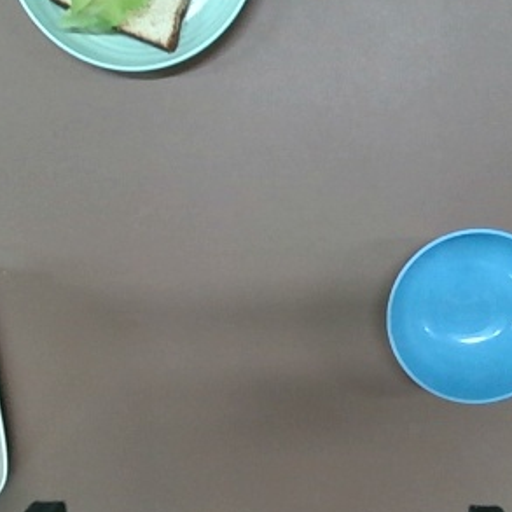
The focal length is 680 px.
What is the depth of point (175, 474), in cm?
60.0
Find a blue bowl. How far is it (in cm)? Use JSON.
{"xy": [476, 318], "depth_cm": 54.9}
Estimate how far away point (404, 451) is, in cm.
58.0
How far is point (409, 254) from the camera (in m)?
0.551
